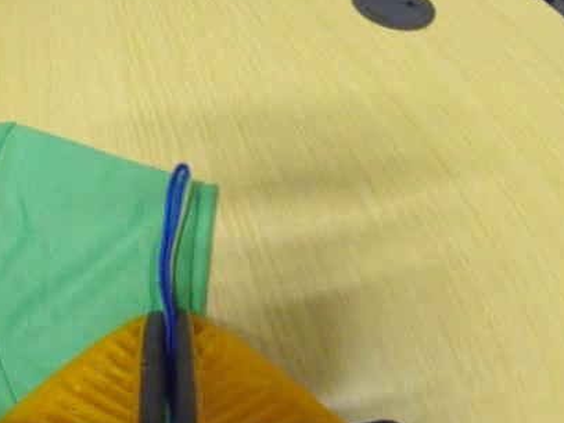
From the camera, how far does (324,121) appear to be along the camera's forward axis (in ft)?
0.658

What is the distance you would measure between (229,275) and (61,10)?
21.6 centimetres

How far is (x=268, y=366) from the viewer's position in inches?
4.61

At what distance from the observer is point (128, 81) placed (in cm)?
20.4

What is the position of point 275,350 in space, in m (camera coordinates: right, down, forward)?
(0.000, 0.055, 0.150)

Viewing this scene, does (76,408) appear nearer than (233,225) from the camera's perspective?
Yes

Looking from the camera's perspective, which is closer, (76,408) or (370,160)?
(76,408)

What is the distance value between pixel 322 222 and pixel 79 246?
0.311 ft

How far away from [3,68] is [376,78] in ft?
0.674

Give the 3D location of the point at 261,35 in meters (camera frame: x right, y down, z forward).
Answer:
(-0.008, -0.108, 0.228)

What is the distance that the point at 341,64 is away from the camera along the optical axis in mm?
220

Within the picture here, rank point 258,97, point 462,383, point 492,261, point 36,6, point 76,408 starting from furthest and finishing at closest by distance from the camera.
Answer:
1. point 36,6
2. point 258,97
3. point 492,261
4. point 462,383
5. point 76,408

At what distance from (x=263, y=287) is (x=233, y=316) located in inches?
0.63

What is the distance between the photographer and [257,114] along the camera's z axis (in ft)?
0.654

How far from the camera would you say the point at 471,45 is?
24.0 centimetres

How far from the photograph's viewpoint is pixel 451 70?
0.743 ft

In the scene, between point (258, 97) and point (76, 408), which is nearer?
point (76, 408)

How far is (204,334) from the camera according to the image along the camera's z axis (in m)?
0.132

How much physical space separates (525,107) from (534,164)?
0.140 ft

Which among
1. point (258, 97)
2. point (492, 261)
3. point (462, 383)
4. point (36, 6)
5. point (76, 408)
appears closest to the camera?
point (76, 408)

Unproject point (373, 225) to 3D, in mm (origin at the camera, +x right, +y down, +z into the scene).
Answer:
(37, 7, 177)

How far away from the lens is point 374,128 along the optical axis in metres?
0.201

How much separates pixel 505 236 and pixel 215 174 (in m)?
0.130
